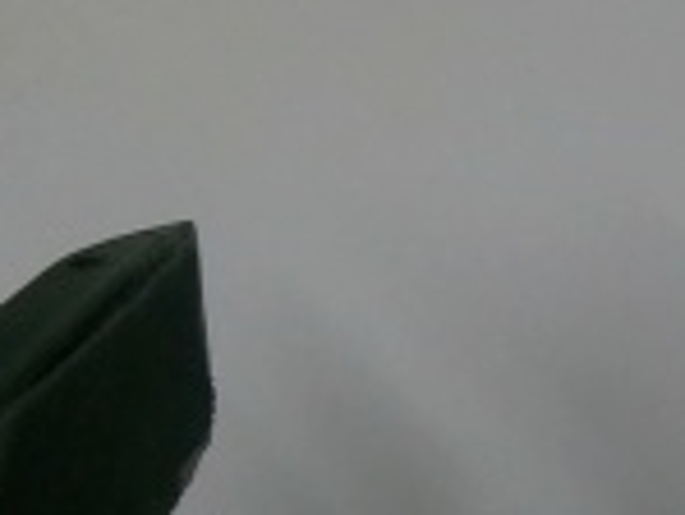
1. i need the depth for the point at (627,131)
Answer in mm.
It's roughly 179 mm from the lens.
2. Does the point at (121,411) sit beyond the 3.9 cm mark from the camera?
yep
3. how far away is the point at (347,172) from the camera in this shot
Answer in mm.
It's roughly 185 mm from the lens.
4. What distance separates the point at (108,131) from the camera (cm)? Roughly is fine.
Looks like 20 cm.
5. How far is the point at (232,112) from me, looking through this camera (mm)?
It's about 200 mm away.
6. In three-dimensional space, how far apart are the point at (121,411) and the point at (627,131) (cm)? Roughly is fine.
I'd say 13 cm.
